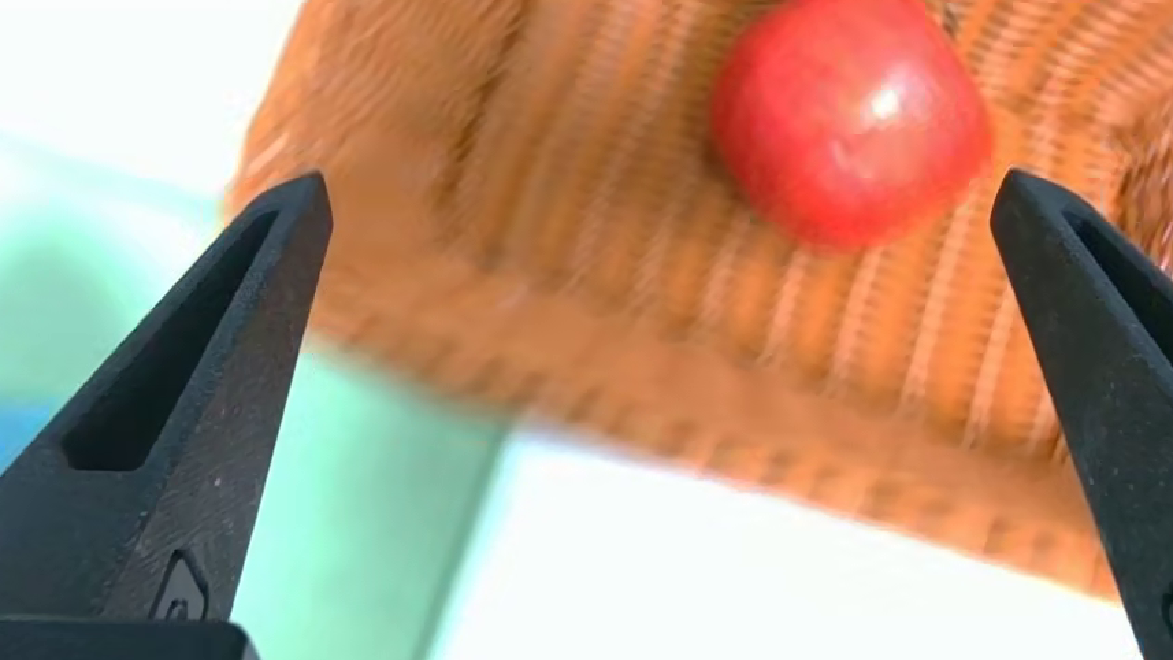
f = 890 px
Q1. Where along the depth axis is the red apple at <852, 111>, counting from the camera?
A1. Around 0.258 m.

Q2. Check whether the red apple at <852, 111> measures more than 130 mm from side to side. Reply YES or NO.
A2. NO

